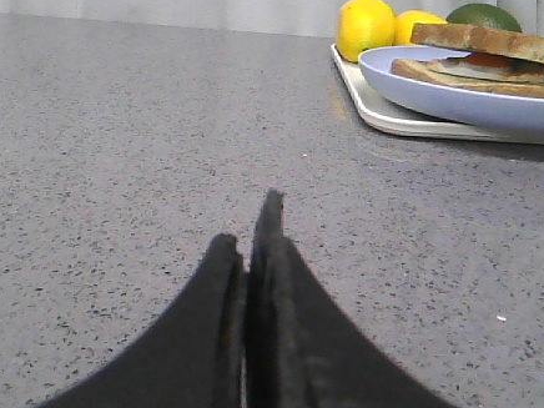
Input: Estimate the camera's range to the surface at [137, 166]. A rough figure will do. Tell me briefly.
Output: About 380 mm.
Input: Distance of the surface at [537, 117] from the lens? A rough figure will do. Tell me briefly.
Output: Its depth is about 420 mm.
Input: Length of the straight line joining the surface at [408, 243] and the surface at [137, 166]? A rough figure will do. Tell me briefly.
Output: roughly 171 mm
Input: The surface at [469, 383] closer than the surface at [222, 185]? Return a boolean.
Output: True
Input: Depth estimate for the surface at [199, 34], please. A rough figure will do. Tell me briefly.
Output: Close to 735 mm.
Input: Camera-to-surface at [497, 278] range? A rough figure will do. Tell me briefly.
Output: The surface at [497, 278] sits about 299 mm away.
Input: distance camera the surface at [408, 243]
A rough figure will do. Tell me briefly.
Output: Close to 322 mm.
Input: how far apart the surface at [469, 383] and the surface at [497, 278]
A rough figure will do. Tell me briefly.
Output: I'd say 77 mm.
